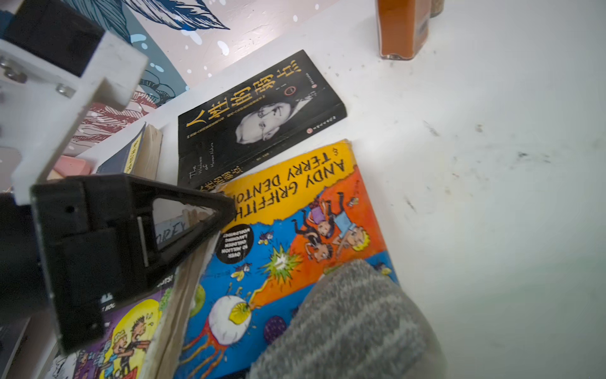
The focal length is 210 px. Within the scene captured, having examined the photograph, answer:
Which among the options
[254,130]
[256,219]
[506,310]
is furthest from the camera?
[254,130]

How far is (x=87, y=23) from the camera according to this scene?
0.321 feet

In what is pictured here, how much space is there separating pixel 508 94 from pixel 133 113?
22.80 inches

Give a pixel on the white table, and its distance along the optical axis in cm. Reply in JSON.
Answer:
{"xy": [491, 196], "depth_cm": 11.6}

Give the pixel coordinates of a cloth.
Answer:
(354, 321)

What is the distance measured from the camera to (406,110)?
0.171m

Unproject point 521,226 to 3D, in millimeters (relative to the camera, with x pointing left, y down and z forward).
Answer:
(-109, 17, 104)

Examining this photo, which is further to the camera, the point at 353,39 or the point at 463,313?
the point at 353,39

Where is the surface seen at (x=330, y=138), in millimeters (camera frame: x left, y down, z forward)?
(-28, -42, 188)

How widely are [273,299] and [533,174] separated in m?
0.156

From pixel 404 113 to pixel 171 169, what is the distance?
0.904ft

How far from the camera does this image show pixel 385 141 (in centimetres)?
16.3

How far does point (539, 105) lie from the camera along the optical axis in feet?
0.435

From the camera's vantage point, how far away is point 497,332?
92mm

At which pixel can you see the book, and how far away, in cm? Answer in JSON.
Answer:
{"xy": [295, 210], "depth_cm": 14.6}

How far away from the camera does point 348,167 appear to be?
149 millimetres

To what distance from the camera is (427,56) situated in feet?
0.632

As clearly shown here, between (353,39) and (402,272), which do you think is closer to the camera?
(402,272)

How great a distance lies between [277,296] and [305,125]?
132 mm

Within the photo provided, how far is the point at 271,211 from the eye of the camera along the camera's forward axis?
153 mm
